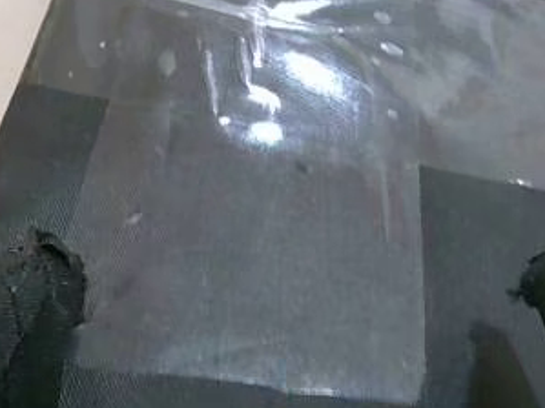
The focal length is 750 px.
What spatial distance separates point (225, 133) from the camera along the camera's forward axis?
0.139 m

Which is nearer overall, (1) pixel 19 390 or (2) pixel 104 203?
(1) pixel 19 390

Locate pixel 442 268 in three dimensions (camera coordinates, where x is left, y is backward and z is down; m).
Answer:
(-0.029, -0.131, 0.011)

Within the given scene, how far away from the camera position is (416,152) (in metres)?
0.145

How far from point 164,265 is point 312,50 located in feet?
0.196

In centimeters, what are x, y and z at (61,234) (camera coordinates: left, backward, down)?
(3.4, -12.1, 0.5)

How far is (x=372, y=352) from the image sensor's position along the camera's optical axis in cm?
12.0

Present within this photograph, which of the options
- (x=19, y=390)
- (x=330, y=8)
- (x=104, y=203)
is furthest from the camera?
(x=330, y=8)

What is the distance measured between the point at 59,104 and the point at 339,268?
2.34 inches

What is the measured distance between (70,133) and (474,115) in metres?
0.080

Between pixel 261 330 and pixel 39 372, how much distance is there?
0.035 meters

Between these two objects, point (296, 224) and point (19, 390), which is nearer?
point (19, 390)

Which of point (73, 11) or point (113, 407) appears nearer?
point (113, 407)

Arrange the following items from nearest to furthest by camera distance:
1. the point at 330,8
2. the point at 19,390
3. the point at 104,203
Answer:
the point at 19,390, the point at 104,203, the point at 330,8

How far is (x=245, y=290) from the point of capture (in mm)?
121

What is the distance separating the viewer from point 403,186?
0.139 meters

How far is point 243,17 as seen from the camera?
158 millimetres

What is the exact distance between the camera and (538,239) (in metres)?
0.139

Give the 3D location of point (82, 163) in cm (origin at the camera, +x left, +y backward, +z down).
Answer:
(3.3, -13.1, -0.7)

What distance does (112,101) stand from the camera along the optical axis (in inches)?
5.50

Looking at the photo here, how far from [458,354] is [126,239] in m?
0.057

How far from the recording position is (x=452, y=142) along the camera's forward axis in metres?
0.148

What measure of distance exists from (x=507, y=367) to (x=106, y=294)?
6.5 centimetres
